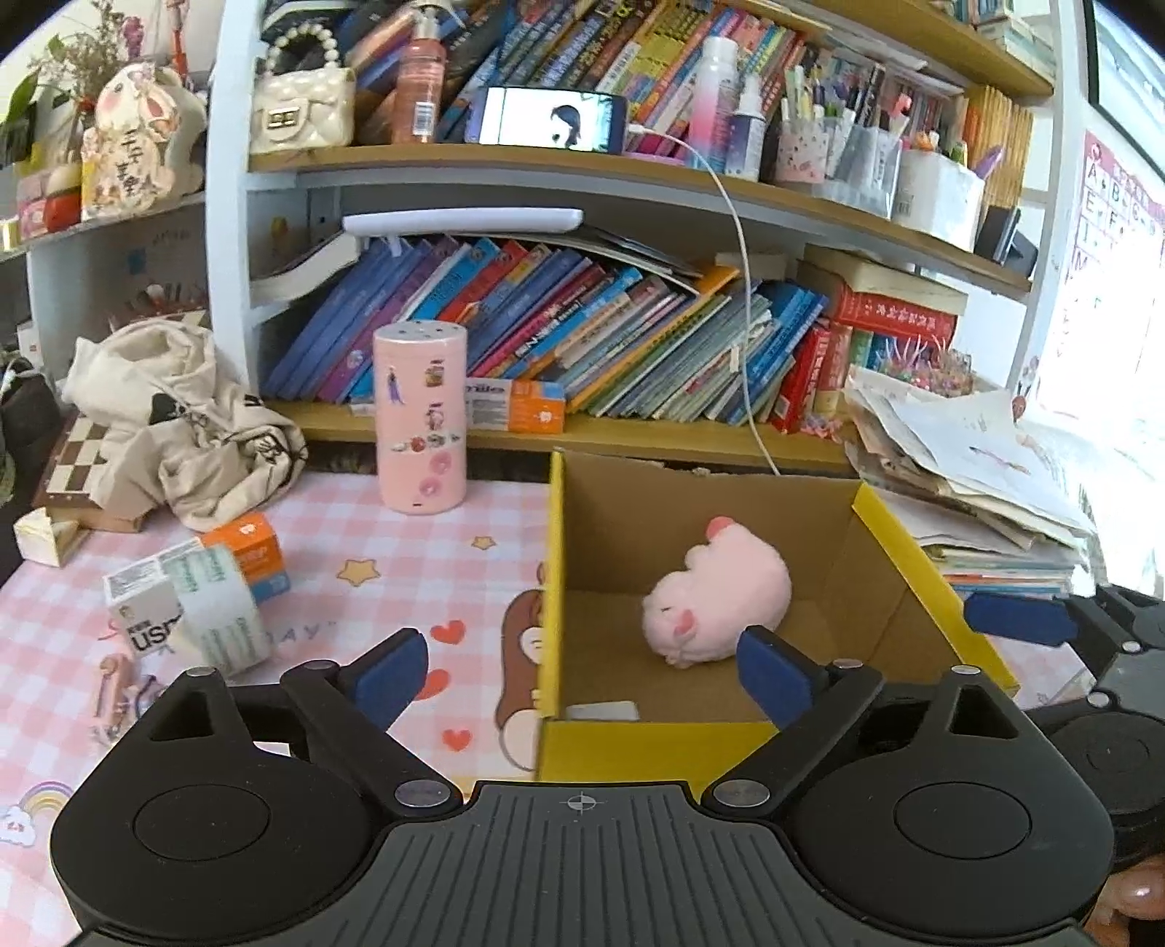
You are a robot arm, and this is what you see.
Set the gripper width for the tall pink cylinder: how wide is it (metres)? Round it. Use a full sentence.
To fit around the tall pink cylinder, the fingers should spread 0.08 m.

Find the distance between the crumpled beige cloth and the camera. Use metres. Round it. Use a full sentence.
The z-distance from the camera to the crumpled beige cloth is 0.41 m.

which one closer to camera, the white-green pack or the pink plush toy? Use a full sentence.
Comparing the white-green pack and the pink plush toy, the smaller distance from the camera belongs to the white-green pack.

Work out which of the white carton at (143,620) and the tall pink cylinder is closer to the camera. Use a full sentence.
The nearer to the camera, of the white carton at (143,620) and the tall pink cylinder, is the white carton.

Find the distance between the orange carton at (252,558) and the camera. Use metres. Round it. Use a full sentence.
The distance from the camera to the orange carton at (252,558) is 0.35 m.

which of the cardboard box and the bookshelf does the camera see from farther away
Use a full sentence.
Between the cardboard box and the bookshelf, the greater distance from the camera belongs to the bookshelf.

